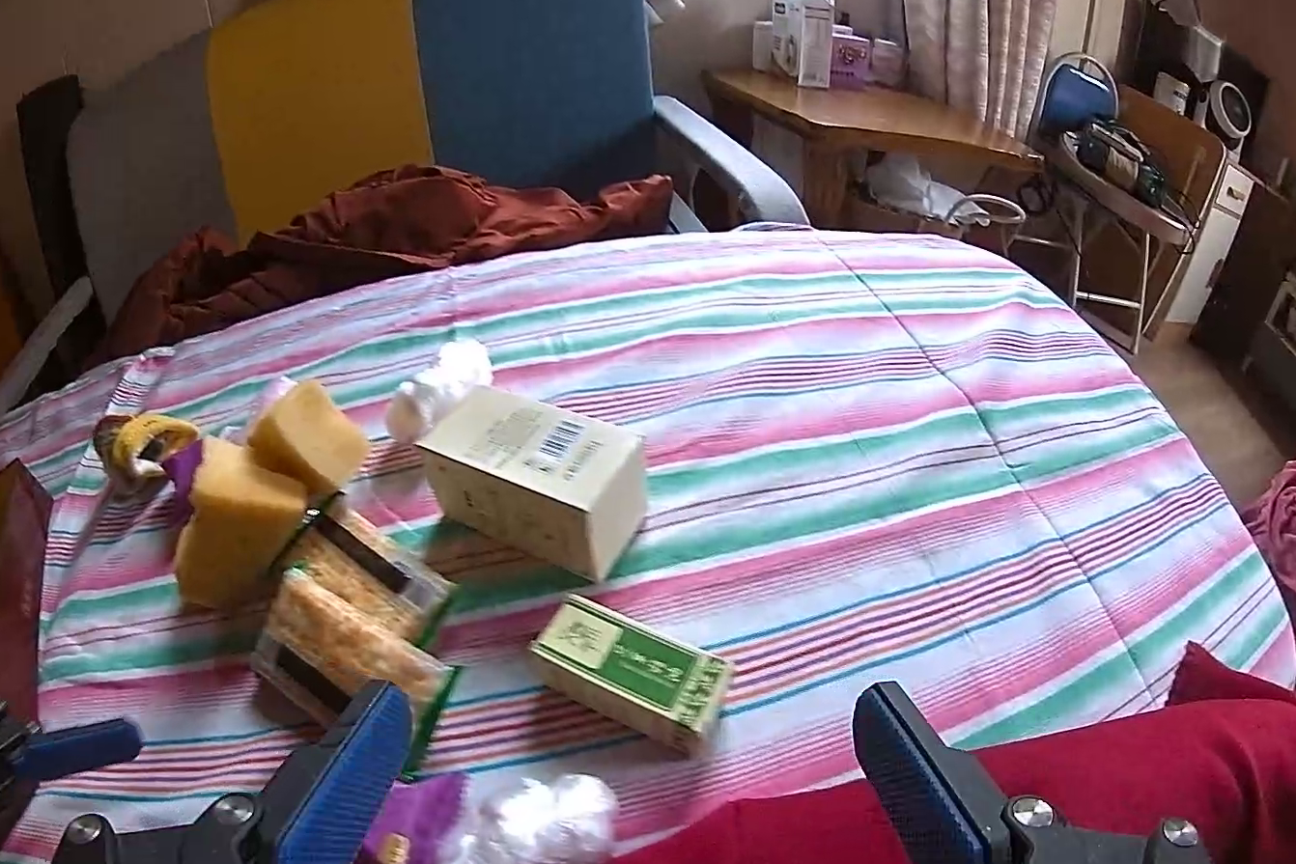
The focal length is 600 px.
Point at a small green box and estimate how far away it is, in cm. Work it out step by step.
Pixel: (620, 668)
Opposite edges: (541, 633), (718, 712)
Size in pixels = sqrt((718 - 541)^2 + (712 - 633)^2) = 194 px
Real size: about 7.2 cm
Depth = focal length * real size / size in pixels = 600 * 7.2 / 194 = 22.3 cm
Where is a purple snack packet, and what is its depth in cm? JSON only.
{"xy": [400, 847], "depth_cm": 17.0}
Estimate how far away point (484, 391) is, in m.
0.28
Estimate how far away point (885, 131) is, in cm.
70.2
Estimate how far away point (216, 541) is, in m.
0.23
